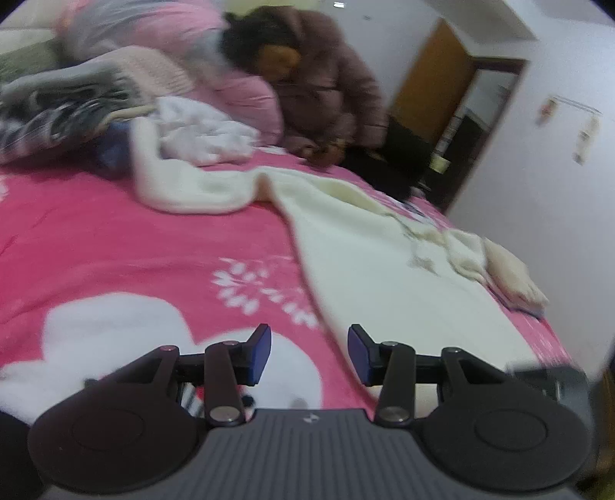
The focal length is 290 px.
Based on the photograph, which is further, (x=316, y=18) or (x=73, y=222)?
(x=316, y=18)

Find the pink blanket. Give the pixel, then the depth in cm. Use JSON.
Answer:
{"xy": [115, 246], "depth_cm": 21.2}

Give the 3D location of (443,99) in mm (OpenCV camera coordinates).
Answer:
(1317, -1601, 2249)

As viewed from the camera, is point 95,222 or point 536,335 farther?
point 536,335

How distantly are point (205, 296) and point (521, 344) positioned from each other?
51.3 centimetres

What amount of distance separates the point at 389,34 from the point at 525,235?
2.090m

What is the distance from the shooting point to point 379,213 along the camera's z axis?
0.524 metres

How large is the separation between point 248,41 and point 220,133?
1.011 ft

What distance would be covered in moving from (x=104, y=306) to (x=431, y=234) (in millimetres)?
649

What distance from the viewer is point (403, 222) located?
55.9 centimetres

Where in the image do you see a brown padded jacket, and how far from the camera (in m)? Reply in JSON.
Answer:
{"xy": [327, 89], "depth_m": 0.772}

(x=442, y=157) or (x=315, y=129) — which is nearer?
(x=315, y=129)

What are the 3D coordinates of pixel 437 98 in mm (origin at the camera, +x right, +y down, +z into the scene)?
(1225, -1571, 2208)

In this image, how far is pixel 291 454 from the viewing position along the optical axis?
0.045 metres

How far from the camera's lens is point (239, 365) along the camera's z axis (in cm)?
9.3

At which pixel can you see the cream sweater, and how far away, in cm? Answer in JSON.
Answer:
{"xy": [377, 269], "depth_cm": 38.4}

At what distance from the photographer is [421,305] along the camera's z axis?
1.168 feet

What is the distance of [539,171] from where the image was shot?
1369 millimetres

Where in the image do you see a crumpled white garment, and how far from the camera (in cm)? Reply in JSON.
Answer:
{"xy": [204, 135], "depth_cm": 48.3}

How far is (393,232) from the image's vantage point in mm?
496

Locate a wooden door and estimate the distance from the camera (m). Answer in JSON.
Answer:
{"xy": [431, 89], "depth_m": 2.098}

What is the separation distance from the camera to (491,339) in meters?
0.368
